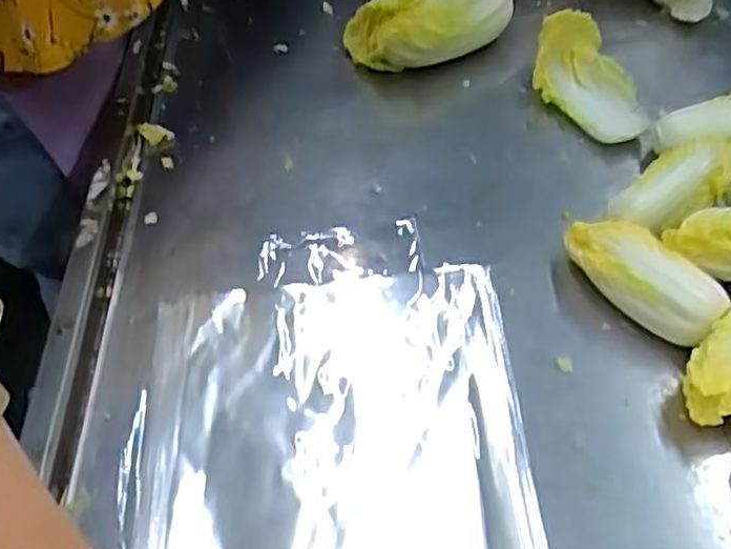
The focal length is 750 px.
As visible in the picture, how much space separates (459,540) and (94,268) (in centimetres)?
32.5

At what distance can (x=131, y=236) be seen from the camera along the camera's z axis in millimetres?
593

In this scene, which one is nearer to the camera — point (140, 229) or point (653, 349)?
point (653, 349)

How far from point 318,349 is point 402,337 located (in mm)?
58

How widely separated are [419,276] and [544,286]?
89mm

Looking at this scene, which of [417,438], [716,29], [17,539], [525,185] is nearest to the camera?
[17,539]

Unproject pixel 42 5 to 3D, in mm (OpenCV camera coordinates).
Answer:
(-230, -191, 528)

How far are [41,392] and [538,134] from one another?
1.442 feet

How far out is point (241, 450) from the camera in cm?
46.7

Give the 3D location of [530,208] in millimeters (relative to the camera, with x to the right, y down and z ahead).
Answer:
(128, -51, 579)

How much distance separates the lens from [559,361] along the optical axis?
1.624ft

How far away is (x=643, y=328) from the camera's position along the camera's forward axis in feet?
1.612

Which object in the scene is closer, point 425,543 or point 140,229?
point 425,543

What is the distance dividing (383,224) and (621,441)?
9.27 inches

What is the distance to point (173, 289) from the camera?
0.550 metres

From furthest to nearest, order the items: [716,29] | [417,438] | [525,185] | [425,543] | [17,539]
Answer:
[716,29]
[525,185]
[417,438]
[425,543]
[17,539]

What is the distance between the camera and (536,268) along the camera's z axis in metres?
0.533

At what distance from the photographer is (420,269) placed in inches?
21.52

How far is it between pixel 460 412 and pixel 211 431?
160 mm

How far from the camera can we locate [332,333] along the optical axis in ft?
1.693

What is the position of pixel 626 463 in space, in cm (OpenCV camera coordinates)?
(15.5, 11.2, 44.5)

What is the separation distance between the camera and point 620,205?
52.8cm

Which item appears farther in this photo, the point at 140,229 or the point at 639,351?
the point at 140,229
